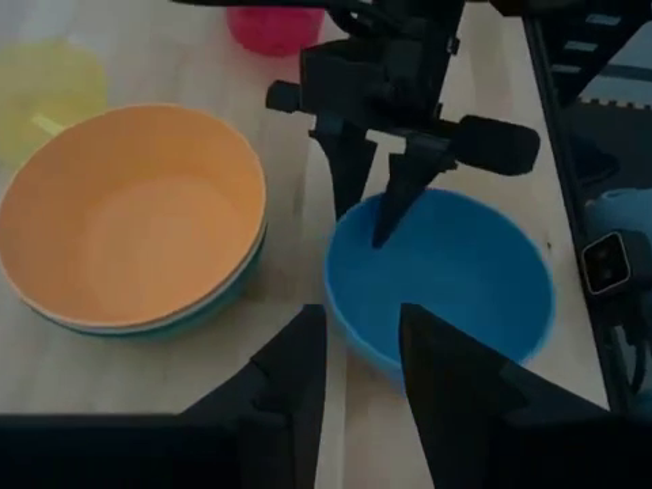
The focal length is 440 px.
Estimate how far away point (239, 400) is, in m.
0.061
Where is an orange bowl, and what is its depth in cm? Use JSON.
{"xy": [129, 222], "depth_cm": 33.5}
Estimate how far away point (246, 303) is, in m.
0.341
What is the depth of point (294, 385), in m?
0.066
